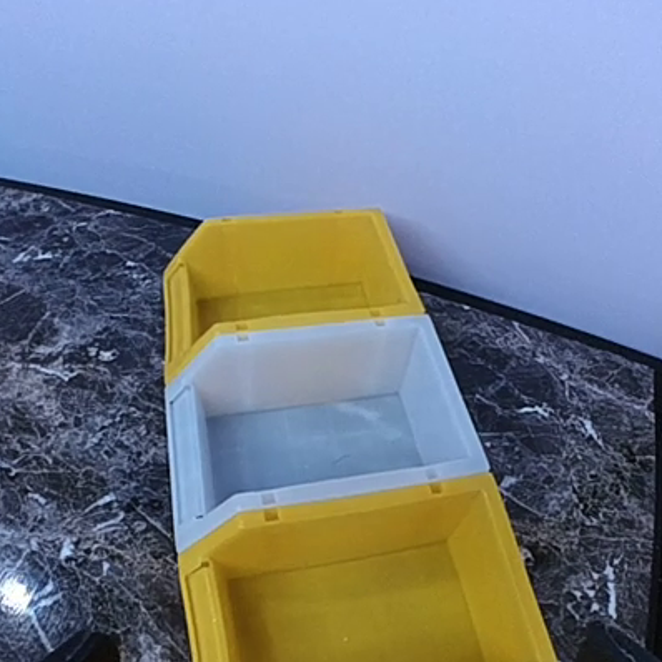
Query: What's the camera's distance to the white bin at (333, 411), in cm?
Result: 41.5 cm
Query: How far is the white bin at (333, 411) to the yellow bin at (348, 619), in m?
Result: 0.152 m
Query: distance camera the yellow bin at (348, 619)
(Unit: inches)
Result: 12.7 in
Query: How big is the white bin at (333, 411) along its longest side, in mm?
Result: 181 mm
